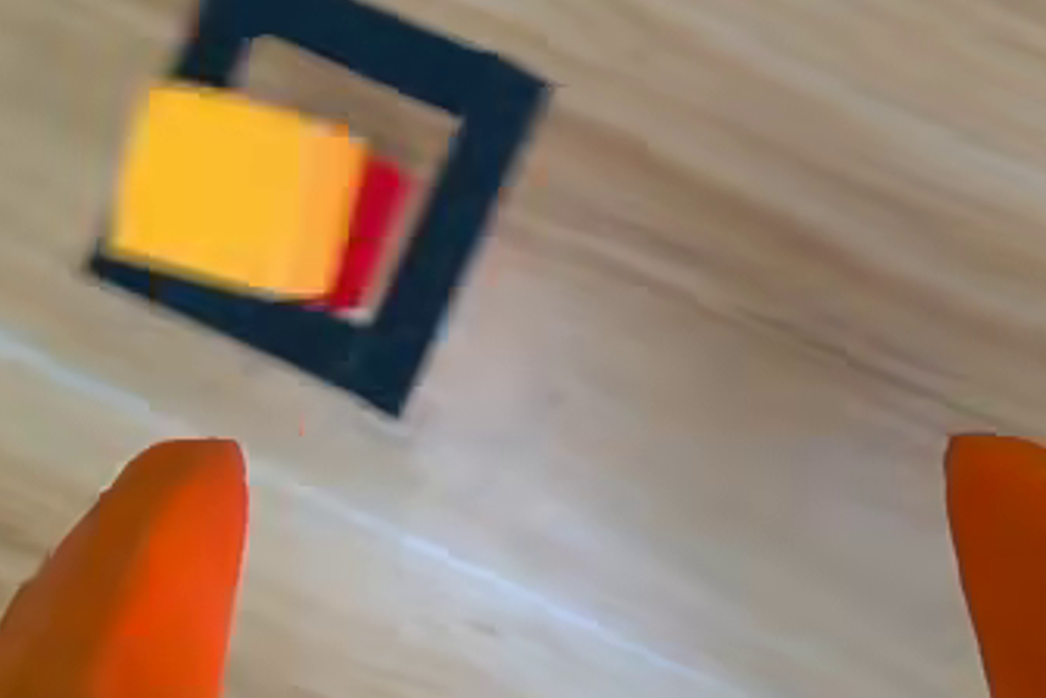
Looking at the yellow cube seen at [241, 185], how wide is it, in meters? Probably around 0.051 meters.
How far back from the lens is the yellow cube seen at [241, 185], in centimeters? Looks like 26.4 centimeters.
